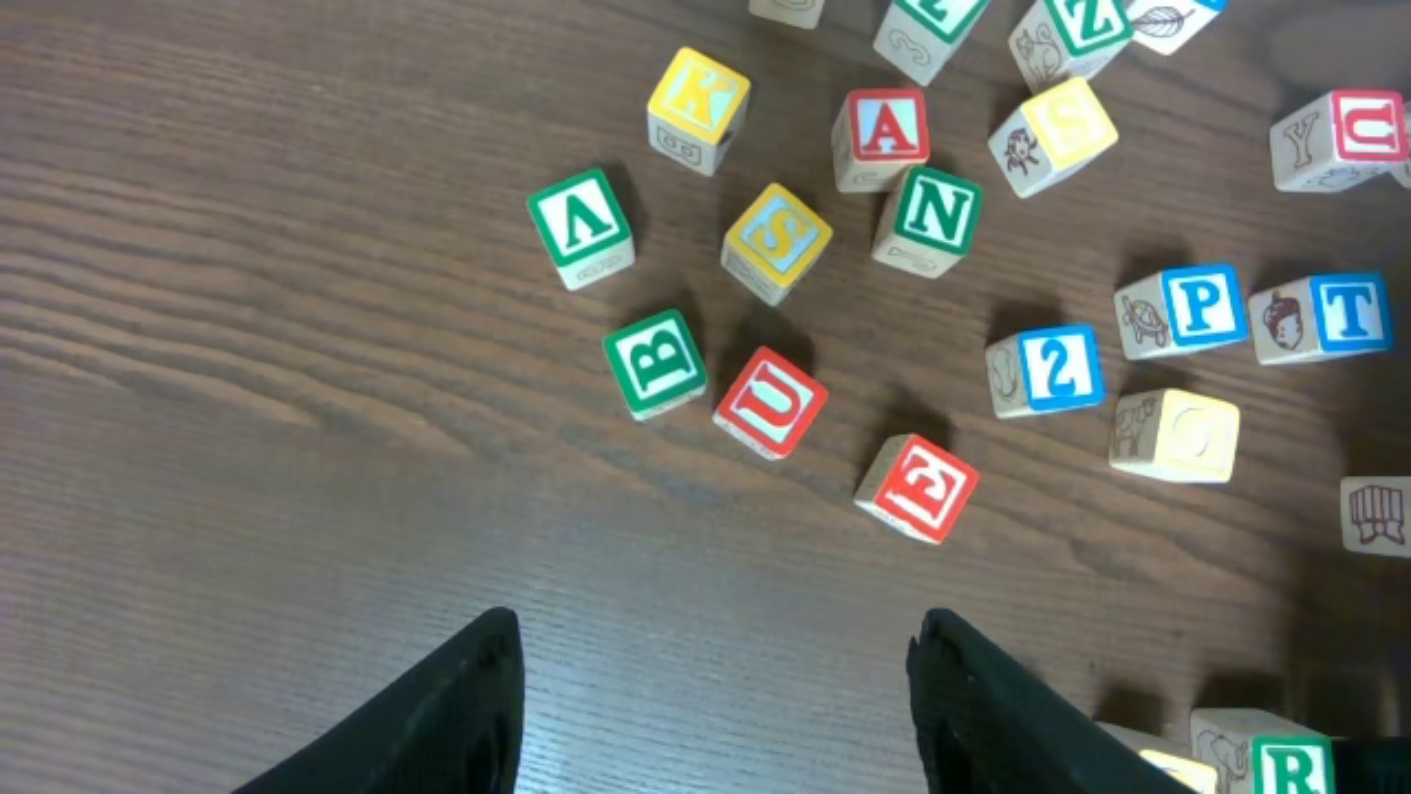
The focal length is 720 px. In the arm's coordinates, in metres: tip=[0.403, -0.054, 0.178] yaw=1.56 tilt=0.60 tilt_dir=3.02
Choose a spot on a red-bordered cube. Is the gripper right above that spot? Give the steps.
Red-bordered cube: pixel (777, 398)
Where the gripper would land: (671, 553)
Error right in the image ≈ 0.035 m
Error up in the image ≈ 0.057 m
Image right, in the arm's axes = (cos(yaw), sin(yaw)) = (cos(1.56), sin(1.56)) = (0.011, 1.000)
Image up, in the arm's axes = (-sin(yaw), cos(yaw)) = (-1.000, 0.011)
Move = error right × image right + error up × image up = 0.035 × (0.011, 1.000) + 0.057 × (-1.000, 0.011) = (-0.057, 0.036) m
New position = tip + move = (0.403, -0.054) + (-0.057, 0.036) = (0.346, -0.018) m
Distance to move = √((-0.057)² + 0.036²) = 0.067 m
Lined up (within 0.02 m)? 0.067 ≥ 0.02, so no
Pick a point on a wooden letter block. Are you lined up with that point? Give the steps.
Wooden letter block: pixel (697, 109)
Where the gripper would land: (671, 553)
Error right in the image ≈ 0.006 m
Error up in the image ≈ 0.166 m
Image right, in the arm's axes = (cos(yaw), sin(yaw)) = (cos(1.56), sin(1.56)) = (0.011, 1.000)
Image up, in the arm's axes = (-sin(yaw), cos(yaw)) = (-1.000, 0.011)
Move = error right × image right + error up × image up = 0.006 × (0.011, 1.000) + 0.166 × (-1.000, 0.011) = (-0.166, 0.008) m
New position = tip + move = (0.403, -0.054) + (-0.166, 0.008) = (0.237, -0.046) m
Distance to move = √((-0.166)² + 0.008²) = 0.166 m
Lined up (within 0.02 m)? 0.166 ≥ 0.02, so no
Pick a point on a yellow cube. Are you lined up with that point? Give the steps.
Yellow cube: pixel (777, 241)
Where the gripper would land: (671, 553)
Error right in the image ≈ 0.036 m
Error up in the image ≈ 0.115 m
Image right, in the arm's axes = (cos(yaw), sin(yaw)) = (cos(1.56), sin(1.56)) = (0.011, 1.000)
Image up, in the arm's axes = (-sin(yaw), cos(yaw)) = (-1.000, 0.011)
Move = error right × image right + error up × image up = 0.036 × (0.011, 1.000) + 0.115 × (-1.000, 0.011) = (-0.115, 0.037) m
New position = tip + move = (0.403, -0.054) + (-0.115, 0.037) = (0.288, -0.017) m
Distance to move = √((-0.115)² + 0.037²) = 0.121 m
Lined up (within 0.02 m)? 0.121 ≥ 0.02, so no
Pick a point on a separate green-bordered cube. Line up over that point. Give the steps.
Separate green-bordered cube: pixel (576, 208)
Where the gripper would land: (671, 553)
Error right in the image ≈ -0.037 m
Error up in the image ≈ 0.126 m
Image right, in the arm's axes = (cos(yaw), sin(yaw)) = (cos(1.56), sin(1.56)) = (0.011, 1.000)
Image up, in the arm's axes = (-sin(yaw), cos(yaw)) = (-1.000, 0.011)
Move = error right × image right + error up × image up = -0.037 × (0.011, 1.000) + 0.126 × (-1.000, 0.011) = (-0.126, -0.036) m
New position = tip + move = (0.403, -0.054) + (-0.126, -0.036) = (0.277, -0.090) m
Distance to move = √((-0.126)² + (-0.036)²) = 0.131 m
Lined up to begin with (within 0.02 m)? 0.131 ≥ 0.02, so no
